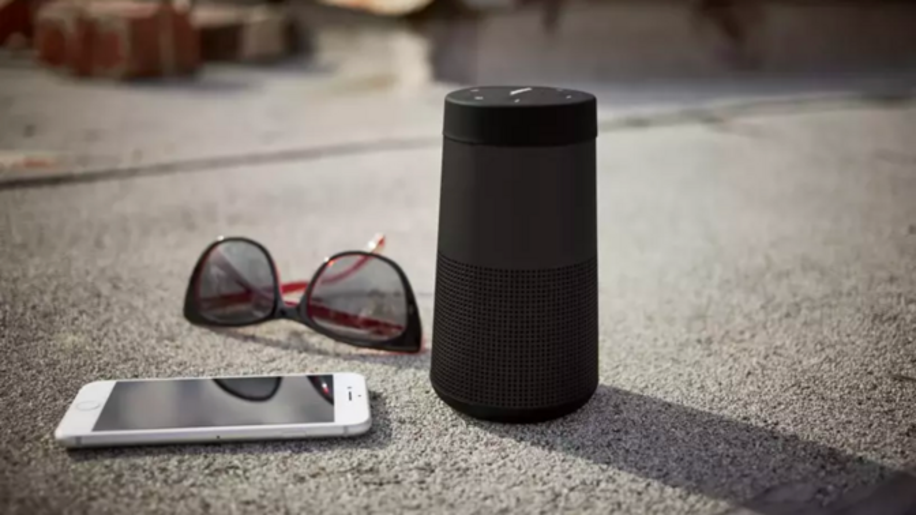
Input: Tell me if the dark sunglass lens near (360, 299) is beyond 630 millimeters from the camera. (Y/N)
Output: Y.
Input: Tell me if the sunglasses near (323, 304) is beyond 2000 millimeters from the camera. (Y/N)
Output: N.
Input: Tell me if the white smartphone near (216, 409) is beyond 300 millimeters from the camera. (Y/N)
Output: Y.
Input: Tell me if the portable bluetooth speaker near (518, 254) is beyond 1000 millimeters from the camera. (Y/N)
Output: N.
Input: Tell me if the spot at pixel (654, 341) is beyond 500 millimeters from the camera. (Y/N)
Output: Y.
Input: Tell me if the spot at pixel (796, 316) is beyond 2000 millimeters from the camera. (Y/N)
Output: N.
